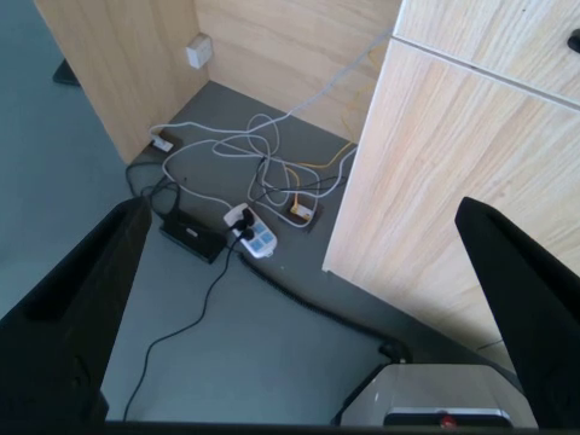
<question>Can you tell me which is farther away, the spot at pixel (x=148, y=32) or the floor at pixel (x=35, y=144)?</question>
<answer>floor at pixel (x=35, y=144)</answer>
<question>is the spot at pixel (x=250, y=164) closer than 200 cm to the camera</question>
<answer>Yes.</answer>
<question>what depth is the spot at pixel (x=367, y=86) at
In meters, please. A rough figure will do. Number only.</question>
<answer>1.09</answer>
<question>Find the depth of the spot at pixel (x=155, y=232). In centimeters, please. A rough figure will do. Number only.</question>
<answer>115</answer>
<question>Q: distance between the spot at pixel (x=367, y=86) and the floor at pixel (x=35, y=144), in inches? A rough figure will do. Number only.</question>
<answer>41</answer>
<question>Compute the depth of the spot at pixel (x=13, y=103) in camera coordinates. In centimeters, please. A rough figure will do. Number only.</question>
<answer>132</answer>
